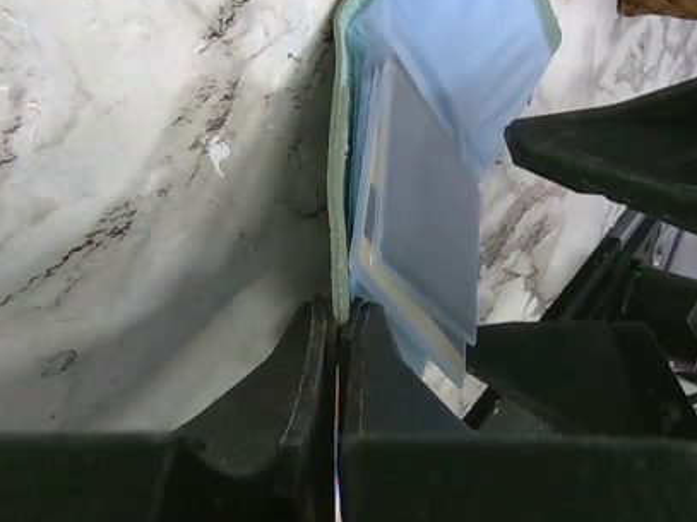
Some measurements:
How far off is the spot at pixel (9,406) from whoever took this picture (inches)? Roughly is fine. 5 inches
Estimate the camera's range to the spot at pixel (237,161). [inches] Roughly is fine. 6 inches
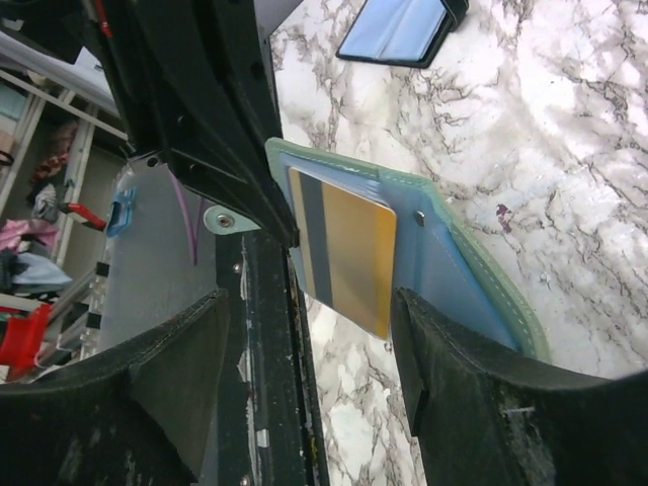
How far off is the spot at pixel (458,349) from whoever took this picture (inches)? Roughly is fine. 3 inches
Estimate the camera's range to the spot at pixel (244,236). [inches] Roughly is fine. 21 inches
